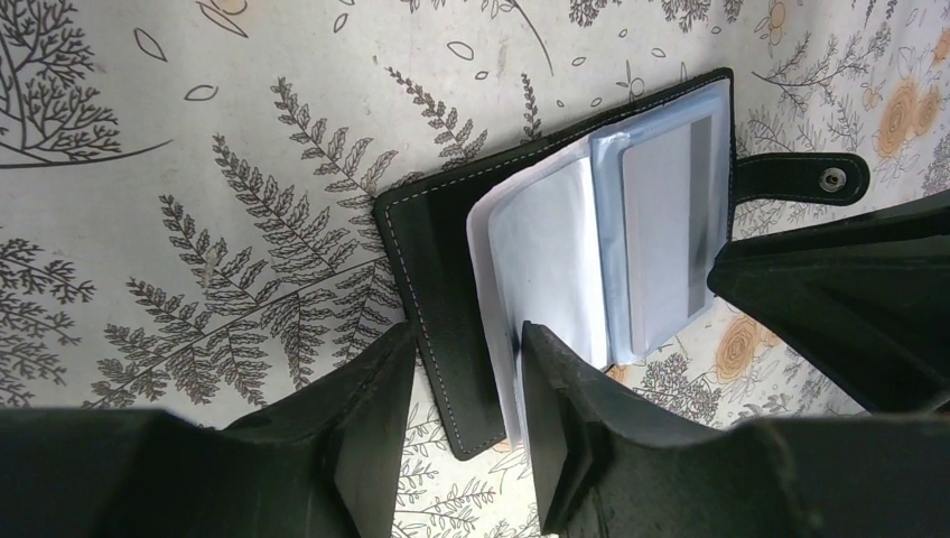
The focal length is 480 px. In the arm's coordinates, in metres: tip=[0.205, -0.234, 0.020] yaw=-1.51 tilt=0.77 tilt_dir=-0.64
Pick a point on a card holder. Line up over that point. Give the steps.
Card holder: at (420, 212)
Going straight down, the gripper lands at: (456, 325)
Offset right in the picture ≈ -0.012 m
Offset up in the picture ≈ 0.039 m
Picture right, in the arm's axes = (cos(yaw), sin(yaw)) = (cos(-1.51), sin(-1.51)) = (0.061, -0.998)
Picture up, in the arm's axes = (-sin(yaw), cos(yaw)) = (0.998, 0.061)
Move = offset right × picture right + offset up × picture up = -0.012 × (0.061, -0.998) + 0.039 × (0.998, 0.061) = (0.038, 0.014) m
New position = tip + move = (0.205, -0.234) + (0.038, 0.014) = (0.243, -0.220) m
Distance to move = √(0.038² + 0.014²) = 0.040 m
Lined up before moving (within 0.02 m)? 0.040 ≥ 0.02, so no
